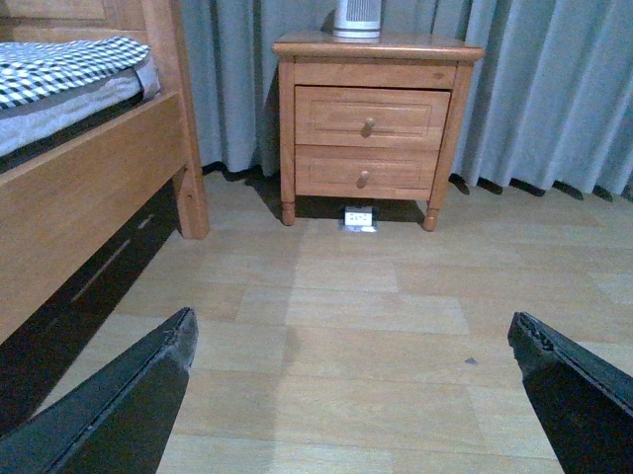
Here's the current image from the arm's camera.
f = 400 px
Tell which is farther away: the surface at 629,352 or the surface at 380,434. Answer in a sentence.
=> The farther one is the surface at 629,352.
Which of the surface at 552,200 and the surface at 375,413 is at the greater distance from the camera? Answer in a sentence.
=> That's the surface at 552,200.
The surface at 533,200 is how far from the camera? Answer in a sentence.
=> The depth is 136.2cm.
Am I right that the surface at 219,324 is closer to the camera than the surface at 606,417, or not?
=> Nope
